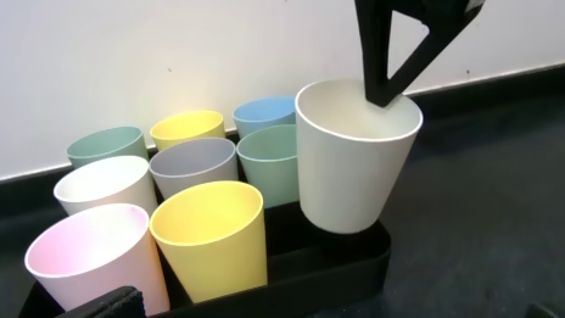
Jaw opening for the cream-white tapered plastic cup at (335, 154)? Report lengths in cm.

about 6.3 centimetres

Find the distance between the cream-white tapered plastic cup at (335, 154) and the camera. Report lengths in cm.

about 22.0 centimetres

What's the physical length of the cream-white tapered plastic cup at (335, 154)? Report lengths in cm.

about 9.9 centimetres

